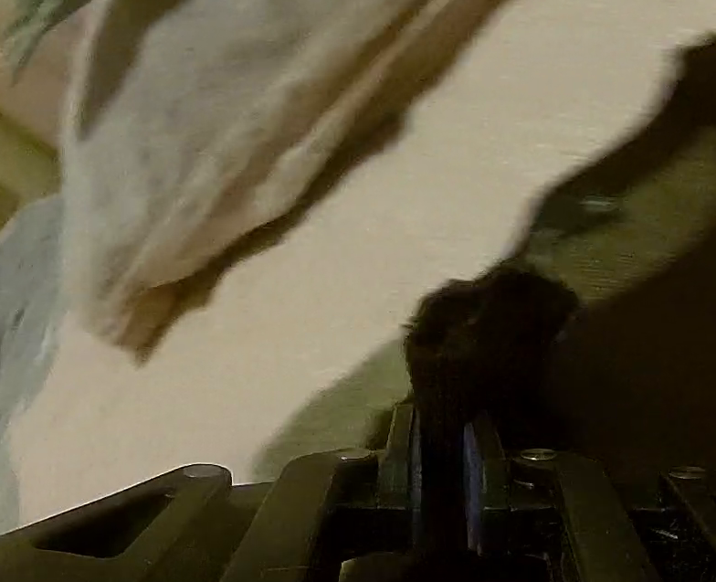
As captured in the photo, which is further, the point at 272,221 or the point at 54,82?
the point at 54,82

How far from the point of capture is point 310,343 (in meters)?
0.31

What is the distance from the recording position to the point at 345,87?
34.7 cm

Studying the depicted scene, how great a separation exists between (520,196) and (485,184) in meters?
0.02

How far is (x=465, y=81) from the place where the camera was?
1.071ft

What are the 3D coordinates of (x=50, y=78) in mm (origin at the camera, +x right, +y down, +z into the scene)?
(-786, -523, 1549)

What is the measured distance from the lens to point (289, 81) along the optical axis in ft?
1.14

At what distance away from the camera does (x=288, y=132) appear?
36.0 cm

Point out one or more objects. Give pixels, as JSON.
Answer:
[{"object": "garment", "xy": [487, 324]}]

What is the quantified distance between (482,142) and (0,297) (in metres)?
0.89

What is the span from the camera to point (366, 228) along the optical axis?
32.7 centimetres

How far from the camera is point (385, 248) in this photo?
0.30 metres

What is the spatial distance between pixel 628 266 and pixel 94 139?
0.37 m

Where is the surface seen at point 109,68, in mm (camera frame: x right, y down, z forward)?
(-168, -145, 417)

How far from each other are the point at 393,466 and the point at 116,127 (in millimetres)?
377

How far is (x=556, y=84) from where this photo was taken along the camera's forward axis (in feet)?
0.88

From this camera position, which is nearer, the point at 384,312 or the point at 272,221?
the point at 384,312
